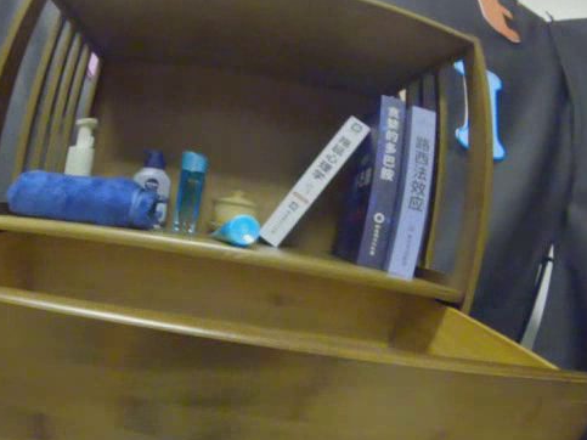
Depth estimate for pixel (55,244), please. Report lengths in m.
0.411
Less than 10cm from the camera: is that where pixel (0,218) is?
Nope
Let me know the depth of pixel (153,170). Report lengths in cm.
60.5
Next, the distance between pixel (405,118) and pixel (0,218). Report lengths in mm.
506
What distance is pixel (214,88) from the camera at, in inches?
27.7
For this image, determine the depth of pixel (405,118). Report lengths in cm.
52.2
